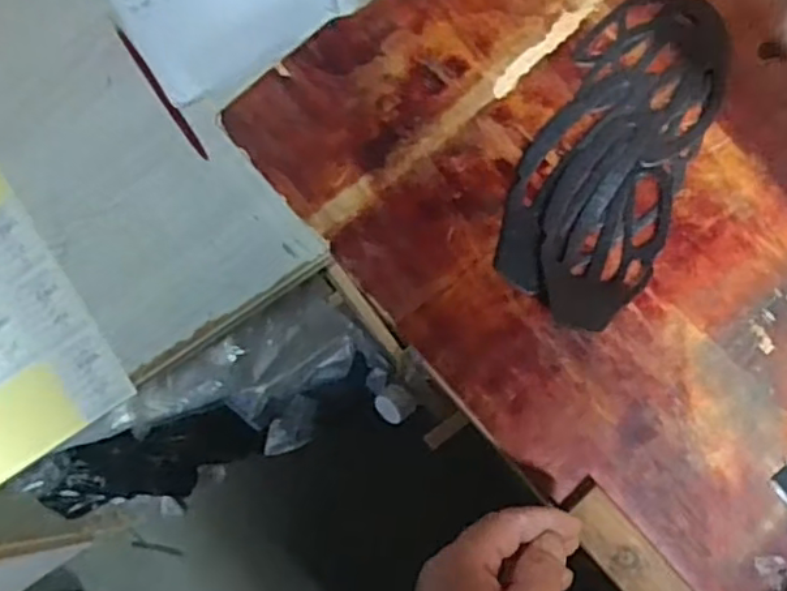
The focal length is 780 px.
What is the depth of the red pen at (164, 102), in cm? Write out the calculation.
Edge pixels: (116, 31), (208, 160)
Physical size across the line of sight ~ 13.8 cm
Size in the image = sqrt((208 - 116)**2 + (160 - 31)**2) = 158 px
Depth = focal length * physical size / size in the image = 780 * 13.8 / 158 = 68.1 cm
